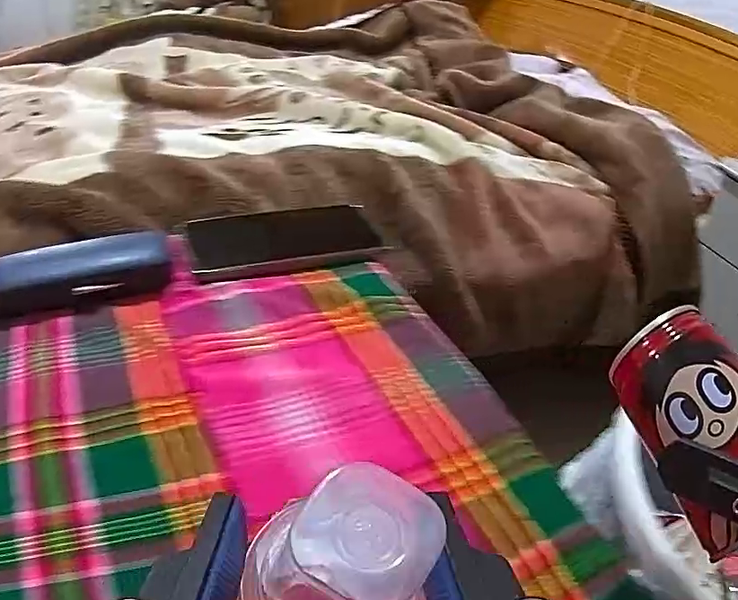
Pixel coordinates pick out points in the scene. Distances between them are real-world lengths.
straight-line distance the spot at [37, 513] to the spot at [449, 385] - 23 centimetres.
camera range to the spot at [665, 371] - 18 centimetres.
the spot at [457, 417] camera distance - 30 centimetres.
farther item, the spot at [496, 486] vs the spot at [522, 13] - The spot at [522, 13].
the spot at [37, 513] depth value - 21 centimetres.
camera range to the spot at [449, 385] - 32 centimetres.
